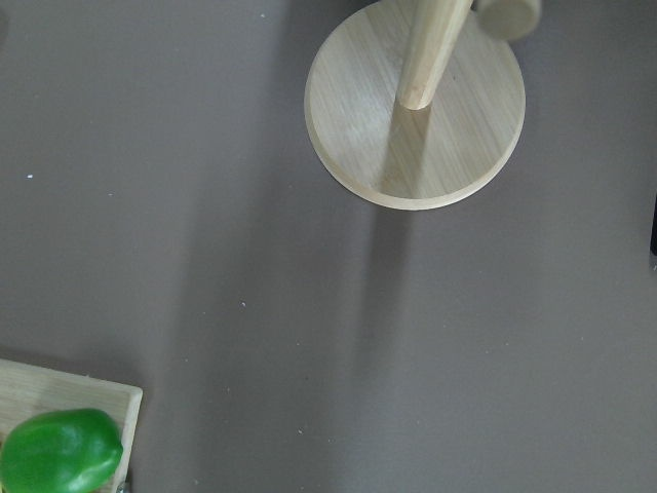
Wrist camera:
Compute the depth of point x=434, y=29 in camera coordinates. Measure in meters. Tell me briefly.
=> The scene depth at point x=434, y=29 is 0.22 m.
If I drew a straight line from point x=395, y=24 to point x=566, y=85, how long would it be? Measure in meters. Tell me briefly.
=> The Euclidean distance from point x=395, y=24 to point x=566, y=85 measures 0.12 m.
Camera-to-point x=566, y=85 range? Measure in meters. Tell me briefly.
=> Looking through the camera, point x=566, y=85 is about 0.33 m away.
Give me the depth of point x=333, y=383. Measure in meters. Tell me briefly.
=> Judging by eye, point x=333, y=383 is 0.31 m from the camera.
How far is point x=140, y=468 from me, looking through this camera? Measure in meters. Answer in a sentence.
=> In this image, the depth of point x=140, y=468 is roughly 0.31 m.
